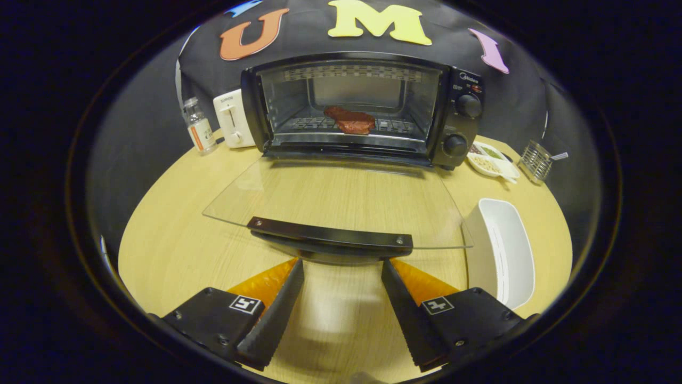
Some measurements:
Prompt: How far is the point at [310, 234] from where the picture was taken? Measure in centimeters. Use a full sentence.
Response: The distance from the camera to the point at [310, 234] comes out to 12.6cm.

Prompt: How do the toaster oven door at [330, 197] and the point at [350, 100] compare, which is closer to the camera? Answer in a sentence.
Response: The nearer to the camera, of the toaster oven door at [330, 197] and the point at [350, 100], is the toaster oven door at [330, 197].

Prompt: Give the 3D distance separating the point at [268, 216] and the toaster oven door at [330, 197]. Measure in centimeters. Answer in a sentence.
Response: Between the point at [268, 216] and the toaster oven door at [330, 197], the distance is 8.4cm.

Prompt: Distance between the point at [215, 146] and the point at [262, 188] please
Measure in centimeters. Tell me briefly.
Response: Straight-line distance, the point at [215, 146] to the point at [262, 188]: 29.9cm.

Prompt: What's the depth of the point at [268, 216] in this frame? Measure in centimeters. Use a full sentence.
Response: The distance from the camera to the point at [268, 216] comes out to 19.5cm.

Prompt: how far away is the point at [346, 259] from the point at [310, 234]
Measure in centimeters. Answer in a sentence.
Response: The distance from the point at [310, 234] to the point at [346, 259] is 4.0cm.

Prompt: If I drew a straight line from the point at [350, 100] to the point at [330, 153], how long would it be? Measure in centimeters. Answer in a sentence.
Response: The distance separating the point at [350, 100] and the point at [330, 153] is roughly 25.0cm.

